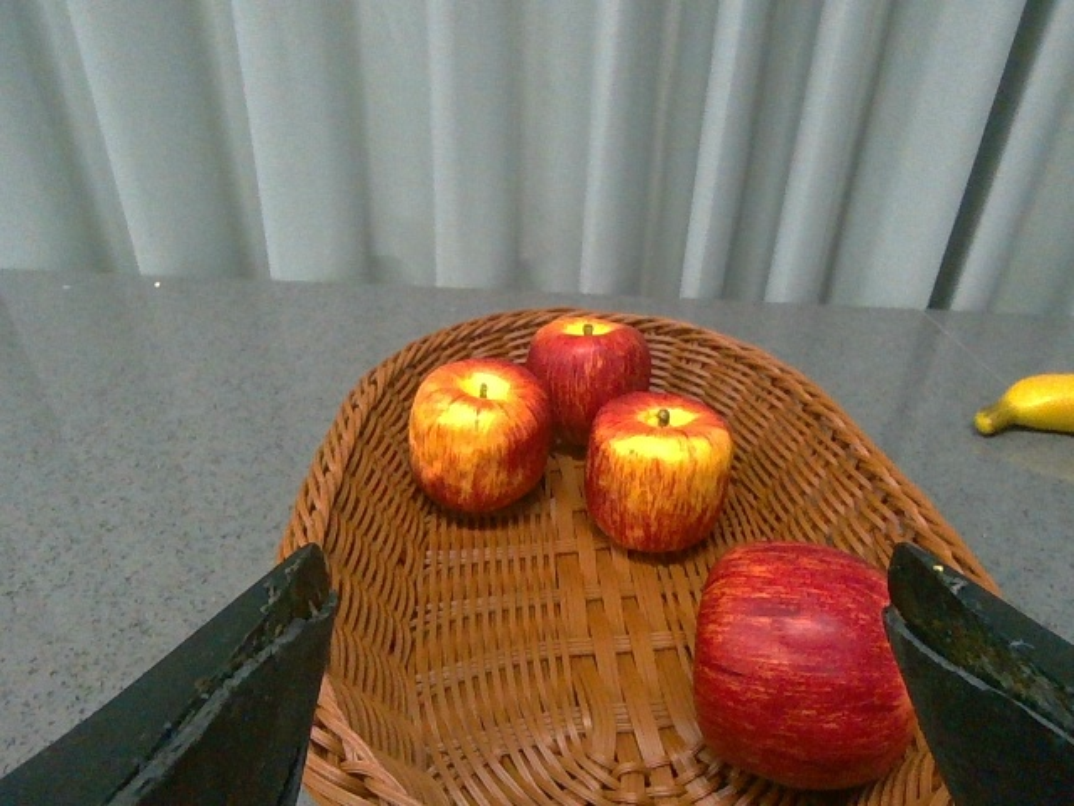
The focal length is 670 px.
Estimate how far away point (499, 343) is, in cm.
41.0
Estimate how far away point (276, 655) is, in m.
0.078
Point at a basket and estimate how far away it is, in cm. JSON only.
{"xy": [509, 664], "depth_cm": 25.2}
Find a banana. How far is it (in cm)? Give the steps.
Position in the image: (1037, 402)
Endpoints: (1023, 378), (1024, 427)
Size in the image = √((1024 - 1023)² + (427 - 378)²) = 49 px
Real size ≈ 3.3 cm
Distance from the camera = focal length × real size / size in the image = 670 × 3.3 / 49 = 45.1 cm
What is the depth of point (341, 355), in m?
0.511
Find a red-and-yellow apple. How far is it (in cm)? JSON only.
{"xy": [662, 449], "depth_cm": 28.0}
